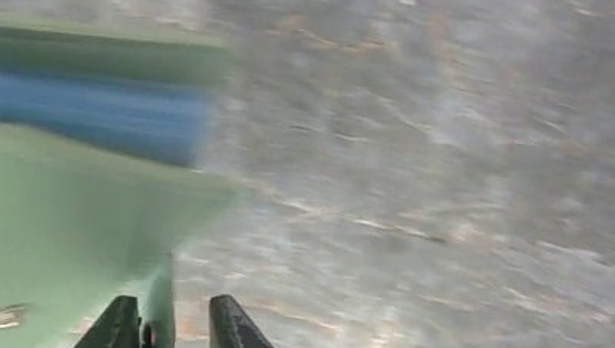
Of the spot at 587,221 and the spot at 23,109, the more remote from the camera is the spot at 587,221.
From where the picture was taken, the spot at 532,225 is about 27 cm away.
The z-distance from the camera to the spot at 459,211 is 27 cm.
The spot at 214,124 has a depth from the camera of 28 cm.
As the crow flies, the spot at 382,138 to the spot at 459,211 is 4 cm.
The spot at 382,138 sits 27 cm from the camera.
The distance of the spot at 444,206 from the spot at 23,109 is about 20 cm.
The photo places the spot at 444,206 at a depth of 27 cm.
